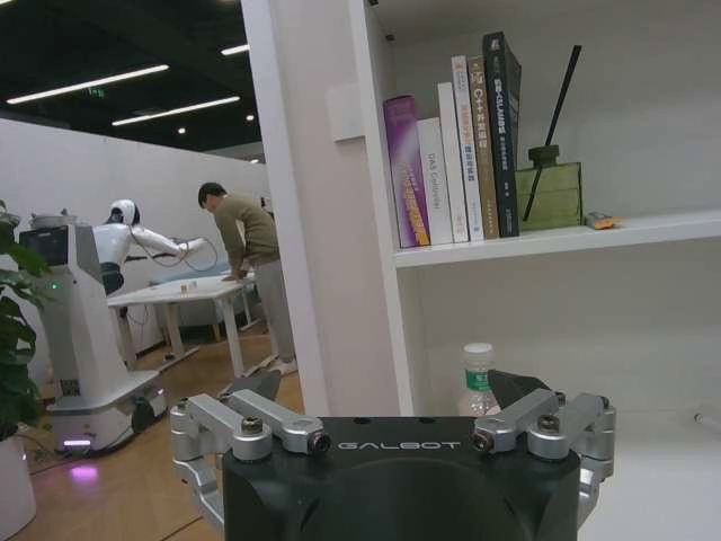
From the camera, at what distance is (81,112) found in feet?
19.30

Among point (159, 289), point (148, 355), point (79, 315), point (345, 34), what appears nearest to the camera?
point (345, 34)

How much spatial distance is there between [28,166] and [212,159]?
8.266 ft

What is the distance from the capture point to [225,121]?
6104 millimetres

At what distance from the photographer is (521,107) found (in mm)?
732

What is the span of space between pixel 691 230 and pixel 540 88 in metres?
0.35

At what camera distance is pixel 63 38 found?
541.1cm

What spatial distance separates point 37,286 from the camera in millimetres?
2382

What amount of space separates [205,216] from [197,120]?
169.6 cm

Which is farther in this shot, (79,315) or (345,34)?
(79,315)

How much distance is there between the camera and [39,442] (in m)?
2.71

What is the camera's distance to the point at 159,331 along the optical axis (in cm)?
459.1

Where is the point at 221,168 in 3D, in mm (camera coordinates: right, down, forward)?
(-1905, -1459, 5985)

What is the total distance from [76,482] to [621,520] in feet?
8.41

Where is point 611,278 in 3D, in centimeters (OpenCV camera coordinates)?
(42.3, 0.5, 74.5)

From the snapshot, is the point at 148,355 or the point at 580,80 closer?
the point at 580,80

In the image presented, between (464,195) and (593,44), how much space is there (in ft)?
1.17

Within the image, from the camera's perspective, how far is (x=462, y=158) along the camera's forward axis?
1.924ft

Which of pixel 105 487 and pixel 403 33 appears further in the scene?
pixel 105 487

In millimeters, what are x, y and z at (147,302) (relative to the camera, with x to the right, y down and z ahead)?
(-1585, 196, 3250)

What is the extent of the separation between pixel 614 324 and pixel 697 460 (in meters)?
0.23

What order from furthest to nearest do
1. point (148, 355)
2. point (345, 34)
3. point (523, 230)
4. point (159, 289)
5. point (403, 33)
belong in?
point (148, 355) > point (159, 289) > point (345, 34) > point (403, 33) > point (523, 230)

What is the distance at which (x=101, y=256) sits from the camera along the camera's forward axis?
2.69 m
